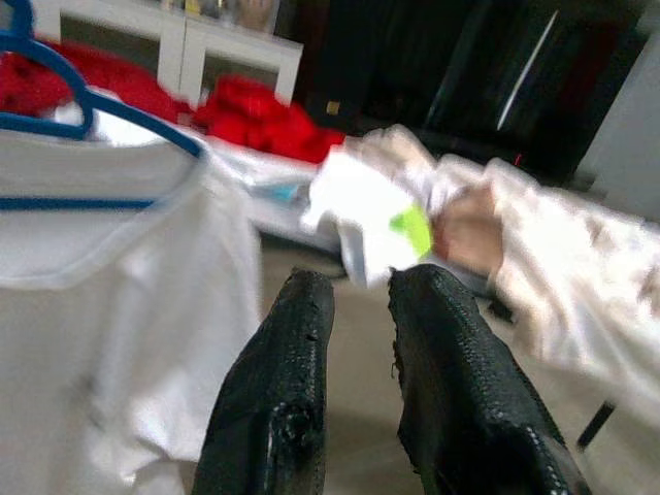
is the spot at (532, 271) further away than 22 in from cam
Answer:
No.
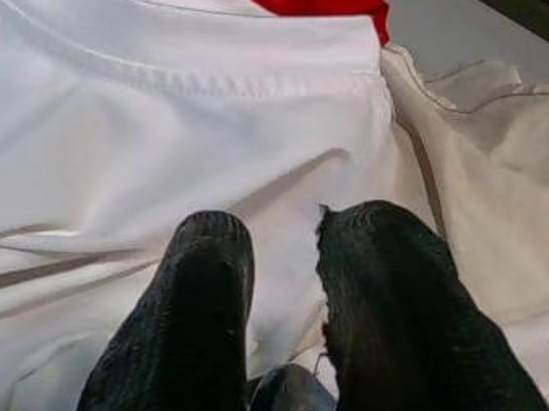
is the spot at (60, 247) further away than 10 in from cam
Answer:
No.
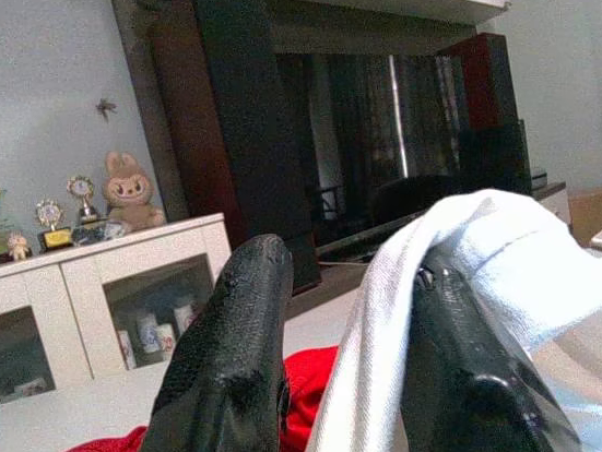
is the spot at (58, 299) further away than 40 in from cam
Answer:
No.
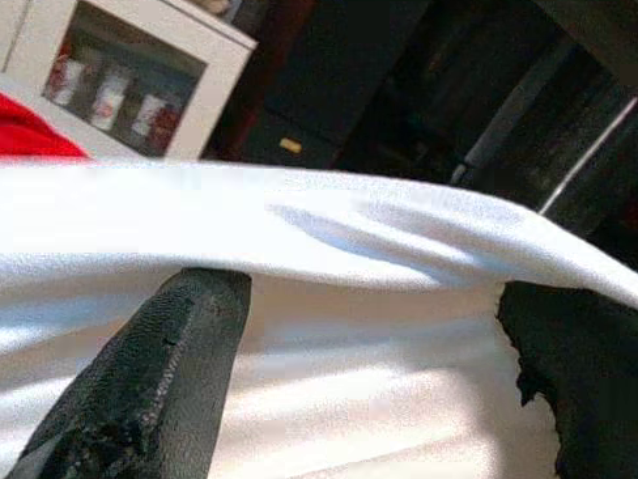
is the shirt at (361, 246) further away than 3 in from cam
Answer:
Yes.
